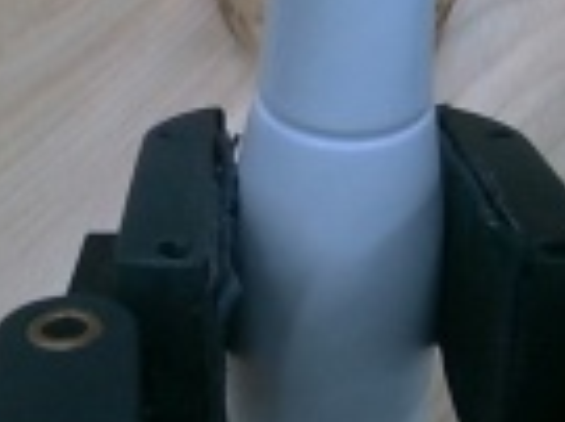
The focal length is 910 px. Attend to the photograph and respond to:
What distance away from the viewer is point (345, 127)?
8.6 cm

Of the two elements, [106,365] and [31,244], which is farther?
[31,244]

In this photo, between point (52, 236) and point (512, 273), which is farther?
point (52, 236)

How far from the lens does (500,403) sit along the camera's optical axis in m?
0.08

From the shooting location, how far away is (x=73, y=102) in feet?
0.87

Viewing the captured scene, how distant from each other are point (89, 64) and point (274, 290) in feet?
0.62

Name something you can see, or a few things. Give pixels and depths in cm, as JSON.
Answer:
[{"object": "white handle", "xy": [349, 10], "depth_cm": 8.2}]

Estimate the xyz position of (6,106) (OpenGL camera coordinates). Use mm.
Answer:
(-82, 31, -264)

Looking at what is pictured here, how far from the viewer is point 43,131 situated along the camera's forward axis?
0.860 feet

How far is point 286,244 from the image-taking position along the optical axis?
0.09 meters

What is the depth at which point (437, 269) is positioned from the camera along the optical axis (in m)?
0.10

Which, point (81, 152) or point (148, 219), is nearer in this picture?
point (148, 219)

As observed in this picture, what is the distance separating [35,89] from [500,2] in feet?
0.46

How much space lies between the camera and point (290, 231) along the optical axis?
9.1 centimetres

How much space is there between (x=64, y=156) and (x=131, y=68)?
3.3cm

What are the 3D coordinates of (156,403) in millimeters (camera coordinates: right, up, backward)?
(-11, -17, -80)

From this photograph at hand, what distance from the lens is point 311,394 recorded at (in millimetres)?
99

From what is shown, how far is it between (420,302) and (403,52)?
2.8 centimetres
